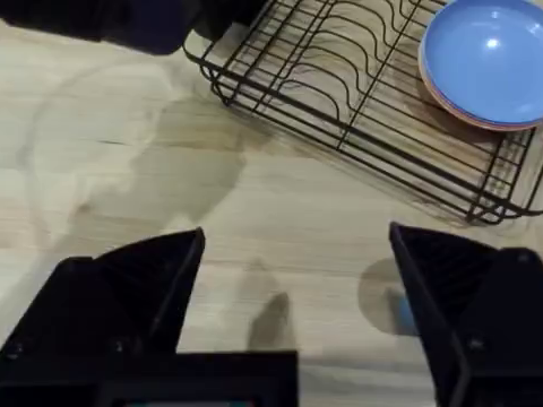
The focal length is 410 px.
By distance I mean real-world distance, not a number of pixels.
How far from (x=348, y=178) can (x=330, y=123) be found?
0.217ft

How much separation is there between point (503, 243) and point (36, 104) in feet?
1.881

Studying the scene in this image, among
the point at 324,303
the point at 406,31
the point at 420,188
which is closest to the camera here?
the point at 324,303

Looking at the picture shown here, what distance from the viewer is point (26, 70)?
54.2cm

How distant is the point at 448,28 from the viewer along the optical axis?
488 millimetres

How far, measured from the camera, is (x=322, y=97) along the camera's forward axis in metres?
0.510

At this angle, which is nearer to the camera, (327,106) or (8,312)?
(8,312)

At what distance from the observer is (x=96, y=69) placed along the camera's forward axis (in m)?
0.538

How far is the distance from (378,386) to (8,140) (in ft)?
1.630

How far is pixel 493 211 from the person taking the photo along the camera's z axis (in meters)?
0.422

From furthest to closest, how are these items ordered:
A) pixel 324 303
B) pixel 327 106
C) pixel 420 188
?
pixel 327 106
pixel 420 188
pixel 324 303

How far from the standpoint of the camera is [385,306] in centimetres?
42.1

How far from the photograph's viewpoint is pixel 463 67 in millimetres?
481

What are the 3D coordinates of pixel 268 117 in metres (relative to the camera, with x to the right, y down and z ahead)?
(-0.003, -0.105, 0.500)

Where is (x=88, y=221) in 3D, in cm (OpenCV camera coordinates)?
(-20.1, 1.9, 46.7)

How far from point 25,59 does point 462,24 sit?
0.554 m

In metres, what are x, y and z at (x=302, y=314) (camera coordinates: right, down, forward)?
(0.032, 0.114, 0.422)

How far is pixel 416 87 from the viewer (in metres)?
0.509

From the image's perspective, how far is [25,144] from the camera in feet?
1.651

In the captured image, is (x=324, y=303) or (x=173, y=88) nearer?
(x=324, y=303)

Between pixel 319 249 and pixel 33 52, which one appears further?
pixel 33 52

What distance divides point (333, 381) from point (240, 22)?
0.428m

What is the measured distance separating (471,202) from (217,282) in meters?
0.285
